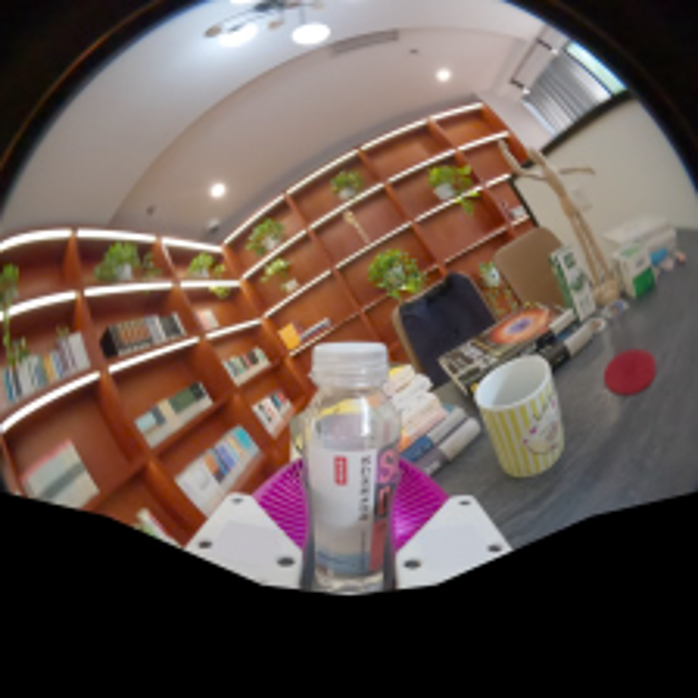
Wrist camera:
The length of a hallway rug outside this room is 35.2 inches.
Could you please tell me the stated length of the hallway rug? 35.2 inches
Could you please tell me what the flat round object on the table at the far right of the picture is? It is a flat red disc that looks like a coaster.
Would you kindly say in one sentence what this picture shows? It shows a wide-angle view of a gripper holding a clear bottle beside a grey table, with wooden bookshelves behind.
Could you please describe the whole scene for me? The photo shows a room with tall wooden shelves, lit by bright strips and holding books and green plants. In front of them is a grey table with a patterned mug, a red round disc and various books and boxes. A clear plastic bottle is held upright in the gripper at the bottom of the view.
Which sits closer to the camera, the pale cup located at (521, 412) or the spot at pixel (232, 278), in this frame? The pale cup located at (521, 412).
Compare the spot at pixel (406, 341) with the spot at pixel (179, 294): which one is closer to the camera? The spot at pixel (406, 341).
